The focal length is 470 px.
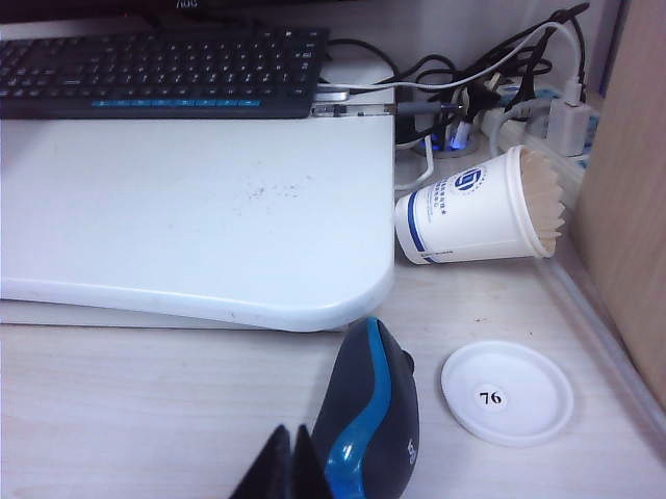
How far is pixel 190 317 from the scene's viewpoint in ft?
0.901

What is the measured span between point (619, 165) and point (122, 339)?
0.341m

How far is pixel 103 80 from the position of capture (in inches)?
20.33

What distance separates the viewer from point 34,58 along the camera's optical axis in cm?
56.5

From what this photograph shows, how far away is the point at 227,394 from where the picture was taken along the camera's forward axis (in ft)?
0.922

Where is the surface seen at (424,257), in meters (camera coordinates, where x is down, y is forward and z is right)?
(0.007, 0.340, 0.061)

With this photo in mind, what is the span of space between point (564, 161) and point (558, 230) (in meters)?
0.065

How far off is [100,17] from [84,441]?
0.484 metres

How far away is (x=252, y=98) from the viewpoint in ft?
1.552

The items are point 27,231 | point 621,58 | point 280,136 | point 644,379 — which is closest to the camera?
point 644,379

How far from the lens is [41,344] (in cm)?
32.2

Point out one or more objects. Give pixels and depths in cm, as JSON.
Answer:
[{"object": "keyboard", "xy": [161, 67], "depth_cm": 52.2}, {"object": "blue-and-grey mouse", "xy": [369, 427], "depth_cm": 19.7}, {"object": "paper cup", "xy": [480, 214], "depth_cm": 30.2}, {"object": "board", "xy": [199, 218], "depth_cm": 33.4}, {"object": "tabletop", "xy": [134, 405], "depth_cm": 27.9}, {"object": "white round lid", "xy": [506, 392], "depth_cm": 26.6}]

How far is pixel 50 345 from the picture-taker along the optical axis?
0.321 metres

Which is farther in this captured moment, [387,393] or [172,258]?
[172,258]

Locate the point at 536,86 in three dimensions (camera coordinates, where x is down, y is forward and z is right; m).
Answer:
(-0.169, 0.497, 0.206)

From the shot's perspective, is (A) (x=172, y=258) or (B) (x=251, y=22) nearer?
(A) (x=172, y=258)

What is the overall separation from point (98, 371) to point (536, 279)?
0.994 ft

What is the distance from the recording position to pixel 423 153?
0.482 meters
